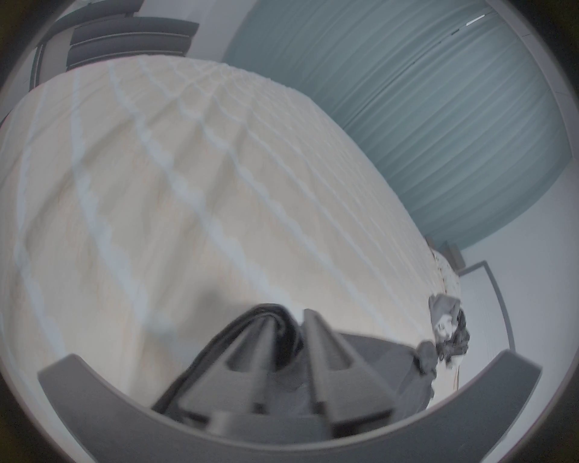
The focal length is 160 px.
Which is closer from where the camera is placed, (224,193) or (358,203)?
(224,193)

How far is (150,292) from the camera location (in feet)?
0.26

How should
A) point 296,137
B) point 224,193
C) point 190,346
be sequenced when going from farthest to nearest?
point 296,137 → point 224,193 → point 190,346

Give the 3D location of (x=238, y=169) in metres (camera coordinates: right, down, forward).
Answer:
(-0.059, -0.073, 0.173)

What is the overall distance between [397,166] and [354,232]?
1.30m

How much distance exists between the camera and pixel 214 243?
0.396 ft

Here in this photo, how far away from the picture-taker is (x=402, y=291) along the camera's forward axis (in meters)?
0.30

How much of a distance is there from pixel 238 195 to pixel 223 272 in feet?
0.27

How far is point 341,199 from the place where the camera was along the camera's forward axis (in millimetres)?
307

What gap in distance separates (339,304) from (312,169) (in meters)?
0.24

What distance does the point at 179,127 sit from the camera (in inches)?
5.74

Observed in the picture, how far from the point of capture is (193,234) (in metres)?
0.11

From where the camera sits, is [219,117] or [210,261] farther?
[219,117]

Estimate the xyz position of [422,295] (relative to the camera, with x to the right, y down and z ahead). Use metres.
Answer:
(0.456, 0.216, 0.407)

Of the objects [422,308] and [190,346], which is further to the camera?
[422,308]

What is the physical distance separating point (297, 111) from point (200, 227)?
0.58 meters

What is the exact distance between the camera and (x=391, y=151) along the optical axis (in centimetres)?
108.7

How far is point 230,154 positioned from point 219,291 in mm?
158

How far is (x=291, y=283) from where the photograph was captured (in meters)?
0.15

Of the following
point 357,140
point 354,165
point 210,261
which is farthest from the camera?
point 357,140

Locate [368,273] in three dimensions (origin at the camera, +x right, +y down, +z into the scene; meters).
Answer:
(0.132, 0.070, 0.239)

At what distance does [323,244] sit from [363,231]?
0.484 ft

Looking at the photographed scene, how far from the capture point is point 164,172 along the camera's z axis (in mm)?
116
